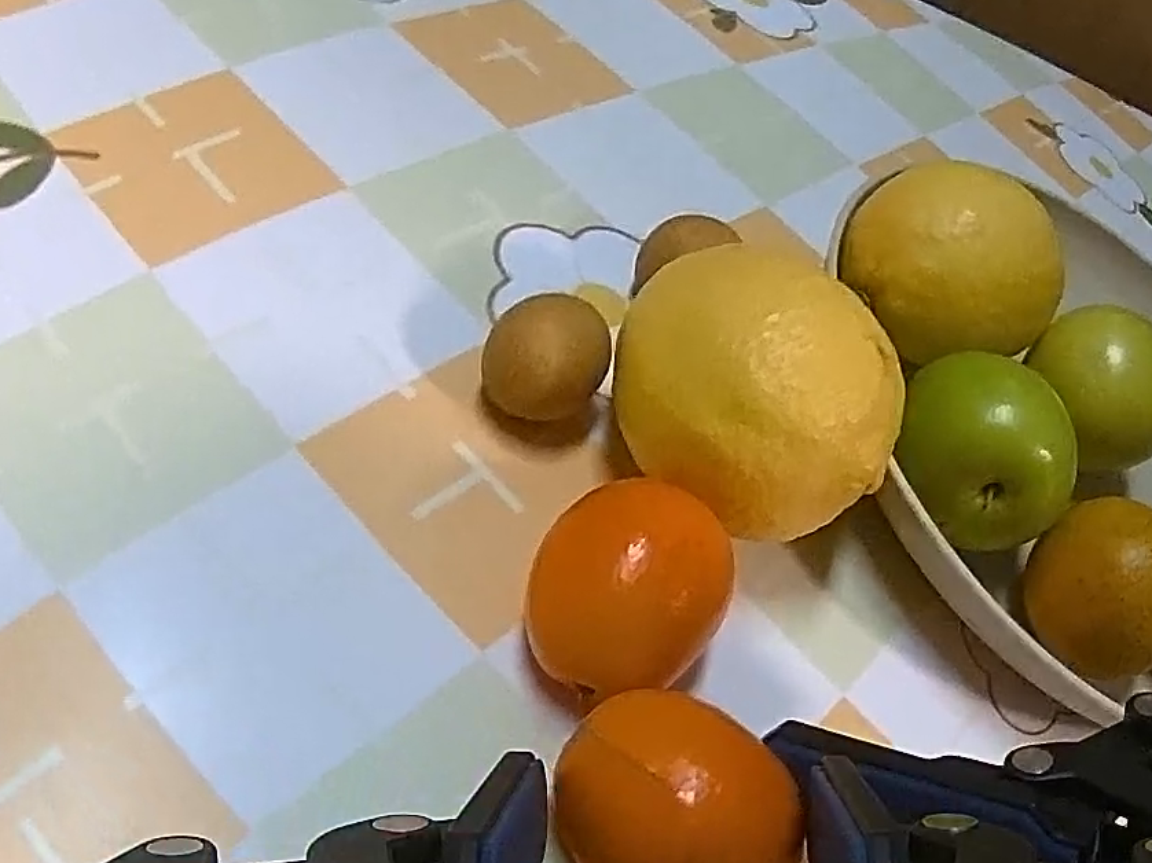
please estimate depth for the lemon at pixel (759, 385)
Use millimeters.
About 183 millimeters.
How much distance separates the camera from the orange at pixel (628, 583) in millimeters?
About 175 millimeters.
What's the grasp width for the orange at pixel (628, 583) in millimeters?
About 34 millimeters.
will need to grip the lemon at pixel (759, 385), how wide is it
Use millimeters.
About 59 millimeters.
